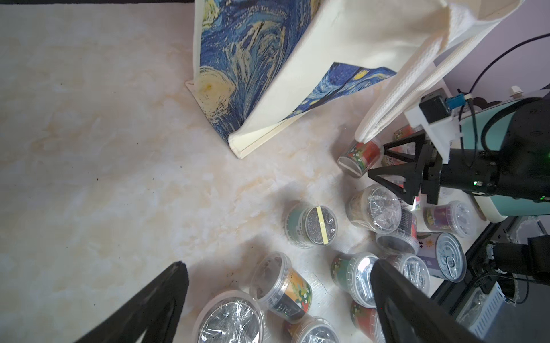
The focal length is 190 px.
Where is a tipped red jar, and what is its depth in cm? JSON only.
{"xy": [361, 154], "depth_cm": 35.9}
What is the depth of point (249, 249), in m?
0.29
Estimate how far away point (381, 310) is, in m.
0.09
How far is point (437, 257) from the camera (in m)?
0.32
